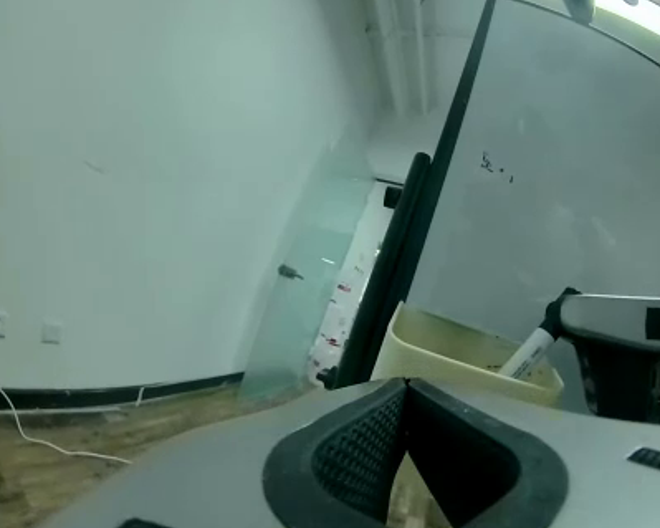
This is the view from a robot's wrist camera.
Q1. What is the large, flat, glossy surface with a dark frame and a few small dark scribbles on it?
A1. It is a whiteboard.

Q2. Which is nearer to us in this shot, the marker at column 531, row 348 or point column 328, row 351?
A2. the marker at column 531, row 348

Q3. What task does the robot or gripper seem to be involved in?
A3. Handling a marker at a whiteboard

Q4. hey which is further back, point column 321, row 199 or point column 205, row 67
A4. point column 321, row 199

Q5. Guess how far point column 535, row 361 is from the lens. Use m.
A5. 0.117 m

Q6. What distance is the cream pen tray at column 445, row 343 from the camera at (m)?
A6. 0.165 m

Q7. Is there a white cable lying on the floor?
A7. Yes, at the left

